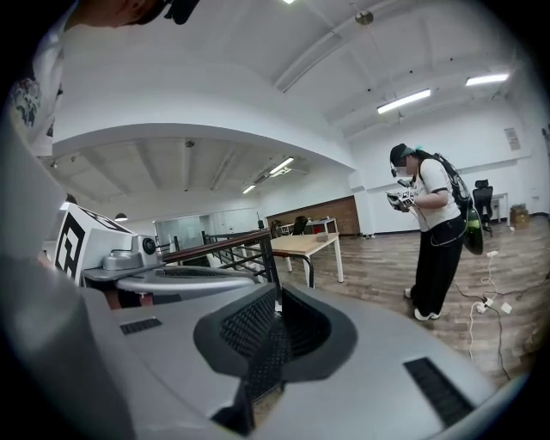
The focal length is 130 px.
1. By what amount is the surface at (192,173) deeper than the surface at (296,153) in m?
2.3 meters
2. What is the depth value of the surface at (235,161) in m?
4.3 meters
3. which one is more distant the surface at (180,174) or the surface at (204,200)
the surface at (204,200)
4. Find the real distance, not the image one, between the surface at (180,174) and the surface at (235,161). (in m)
2.4 meters
5. camera to the surface at (297,173) distance pls
(in m)
5.3 meters
